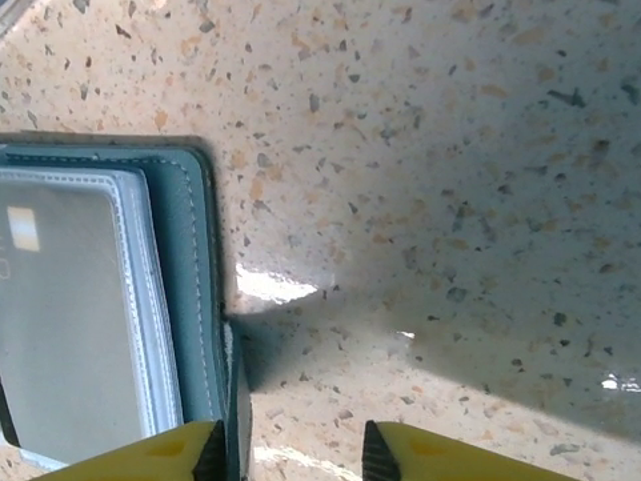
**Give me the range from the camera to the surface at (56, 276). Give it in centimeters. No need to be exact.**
12

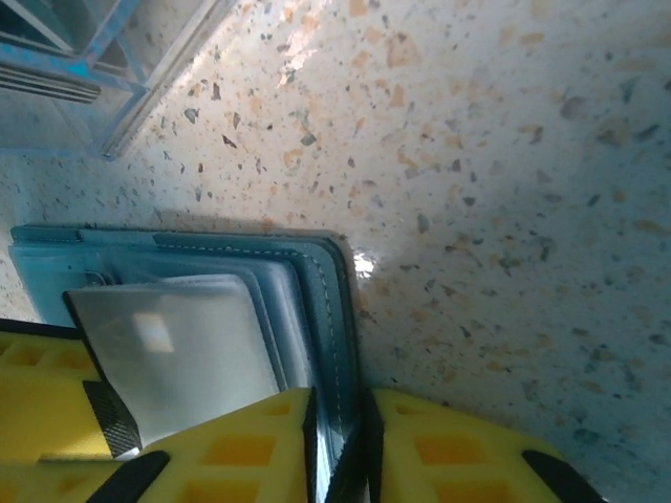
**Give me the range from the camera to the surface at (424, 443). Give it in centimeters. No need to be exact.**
7

